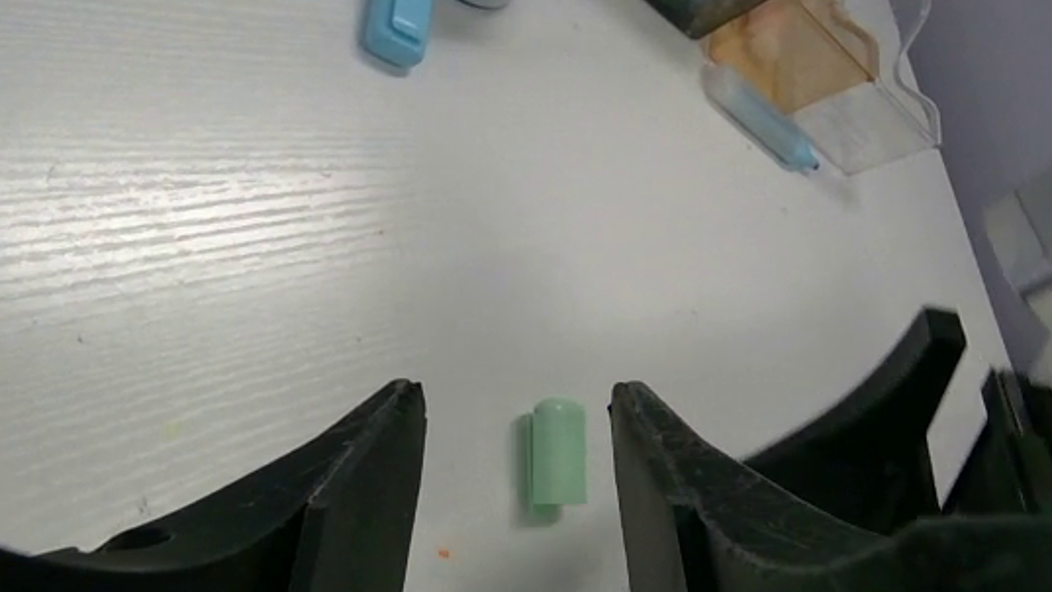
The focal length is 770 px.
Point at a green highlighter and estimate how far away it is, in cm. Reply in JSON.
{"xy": [555, 455], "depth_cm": 29.0}
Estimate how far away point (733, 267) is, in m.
0.417
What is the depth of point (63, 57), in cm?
22.1
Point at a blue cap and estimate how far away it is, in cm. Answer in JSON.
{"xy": [398, 14], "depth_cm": 28.5}
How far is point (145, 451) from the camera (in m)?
0.211
